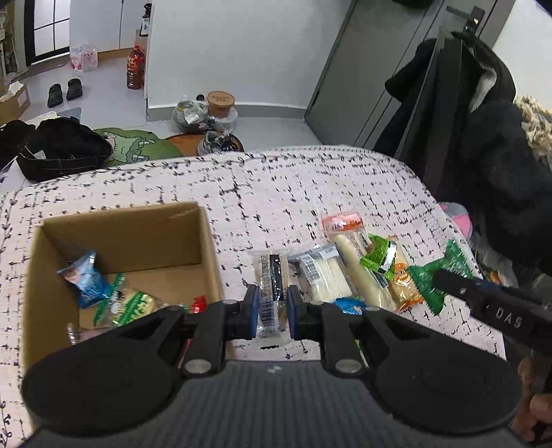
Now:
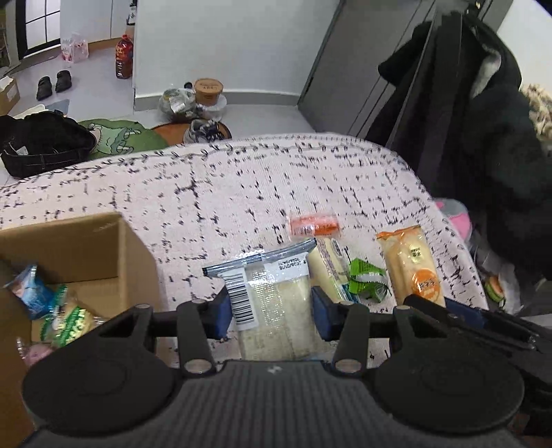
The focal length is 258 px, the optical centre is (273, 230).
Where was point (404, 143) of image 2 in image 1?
[411, 154]
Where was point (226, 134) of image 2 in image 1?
[239, 145]
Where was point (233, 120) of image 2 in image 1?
[244, 132]
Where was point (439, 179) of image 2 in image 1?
[442, 185]
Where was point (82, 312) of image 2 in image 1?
[144, 297]
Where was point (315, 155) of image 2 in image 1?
[335, 165]
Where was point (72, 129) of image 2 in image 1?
[88, 136]
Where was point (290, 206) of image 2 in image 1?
[319, 207]
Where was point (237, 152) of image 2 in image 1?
[270, 161]
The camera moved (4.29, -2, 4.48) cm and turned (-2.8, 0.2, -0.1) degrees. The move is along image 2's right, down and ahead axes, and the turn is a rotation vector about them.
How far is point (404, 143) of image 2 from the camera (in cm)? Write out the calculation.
Same point in image 1: (411, 154)
Lens distortion: too large to triangulate
Depth ≈ 42.0 cm
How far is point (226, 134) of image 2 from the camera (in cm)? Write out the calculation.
Same point in image 1: (239, 145)
Lens distortion: too large to triangulate
Depth ≈ 104.1 cm
